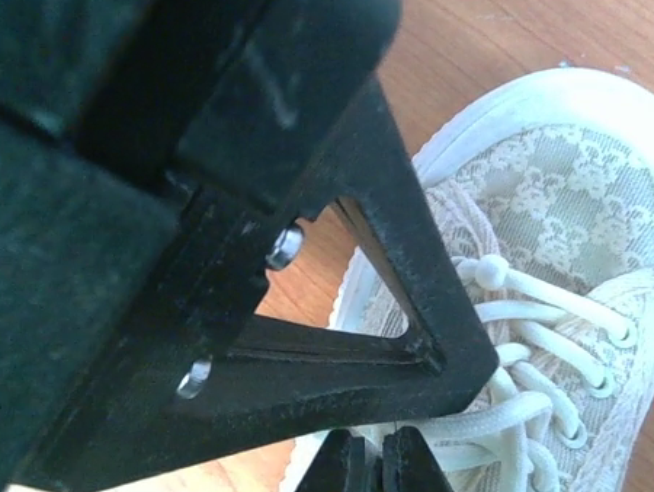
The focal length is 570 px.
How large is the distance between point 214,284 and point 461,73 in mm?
194

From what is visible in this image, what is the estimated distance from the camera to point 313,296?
20.5cm

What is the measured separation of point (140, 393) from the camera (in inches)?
2.68

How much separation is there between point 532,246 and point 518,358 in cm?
4.4

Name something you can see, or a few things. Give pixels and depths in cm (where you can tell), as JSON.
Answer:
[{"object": "lace strand", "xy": [516, 414]}, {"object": "shoe", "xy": [568, 198], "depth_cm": 17.0}]

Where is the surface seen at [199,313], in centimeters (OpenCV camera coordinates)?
(-1.5, 0.8, 6.7)

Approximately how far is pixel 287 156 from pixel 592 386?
129 millimetres

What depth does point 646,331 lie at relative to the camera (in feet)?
0.484

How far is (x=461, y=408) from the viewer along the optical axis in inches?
4.43

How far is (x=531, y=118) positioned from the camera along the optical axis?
0.546 ft

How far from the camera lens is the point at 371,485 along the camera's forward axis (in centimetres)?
8.1

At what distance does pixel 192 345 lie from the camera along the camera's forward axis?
6.9 cm

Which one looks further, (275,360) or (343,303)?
(343,303)

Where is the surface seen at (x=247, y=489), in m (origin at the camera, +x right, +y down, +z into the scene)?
(-0.026, 0.080, 0.187)

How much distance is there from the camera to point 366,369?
0.325 feet

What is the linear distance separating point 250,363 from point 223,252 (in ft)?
0.103

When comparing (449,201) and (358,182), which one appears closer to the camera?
(358,182)

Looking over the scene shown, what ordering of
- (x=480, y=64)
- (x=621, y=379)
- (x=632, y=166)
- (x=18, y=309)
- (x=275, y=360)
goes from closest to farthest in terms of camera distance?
1. (x=18, y=309)
2. (x=275, y=360)
3. (x=621, y=379)
4. (x=632, y=166)
5. (x=480, y=64)
